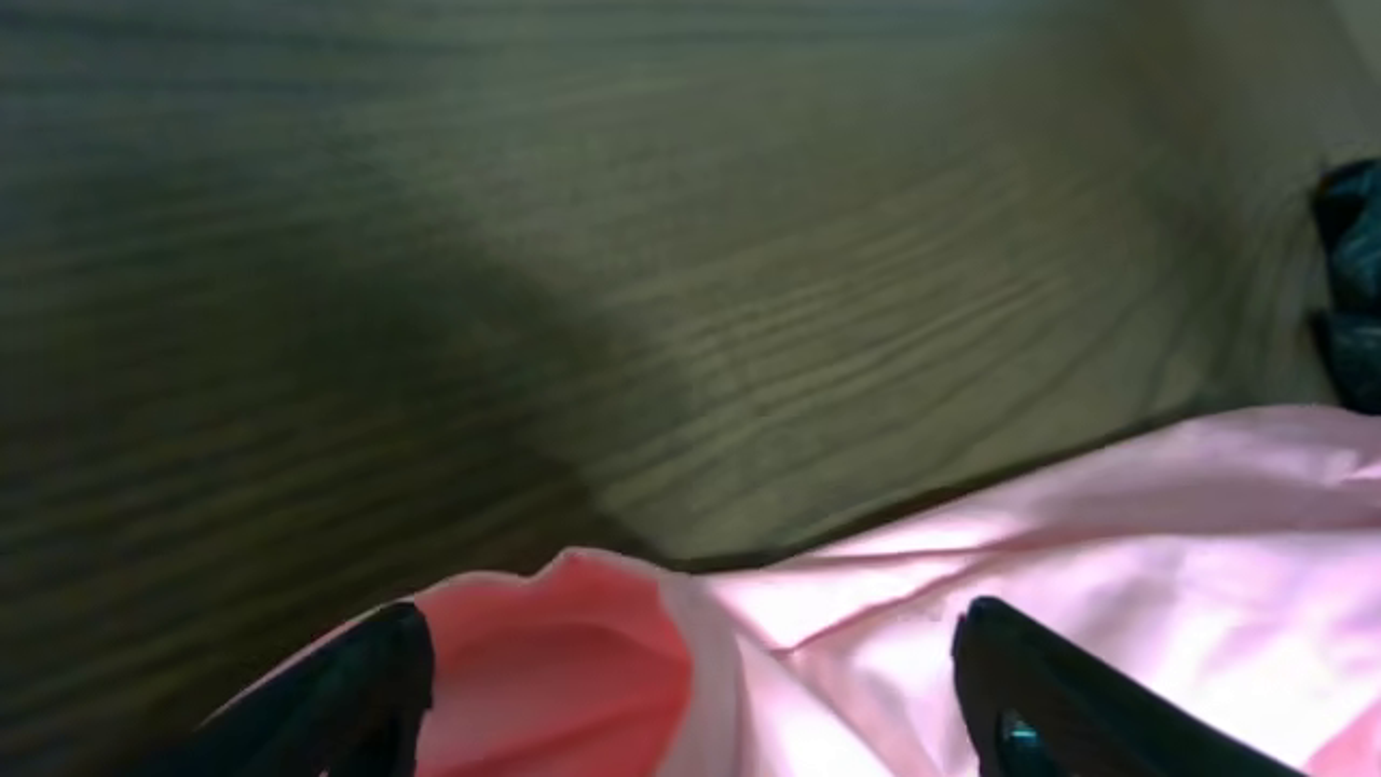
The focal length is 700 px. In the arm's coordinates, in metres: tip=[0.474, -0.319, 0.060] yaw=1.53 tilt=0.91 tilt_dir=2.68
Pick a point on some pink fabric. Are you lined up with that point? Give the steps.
Pink fabric: at (626, 670)
Spot straight below the gripper: (555, 638)
Error right in the image ≈ 0.015 m
Error up in the image ≈ -0.005 m
Image right, in the arm's axes = (cos(yaw), sin(yaw)) = (cos(1.53), sin(1.53)) = (0.041, 0.999)
Image up, in the arm's axes = (-sin(yaw), cos(yaw)) = (-0.999, 0.041)
Move = error right × image right + error up × image up = 0.015 × (0.041, 0.999) + (-0.005) × (-0.999, 0.041) = (0.006, 0.015) m
New position = tip + move = (0.474, -0.319) + (0.006, 0.015) = (0.480, -0.304) m
Length of the move = √(0.006² + 0.015²) = 0.016 m
Lined up (within 0.02 m)? 0.016 < 0.02, so yes
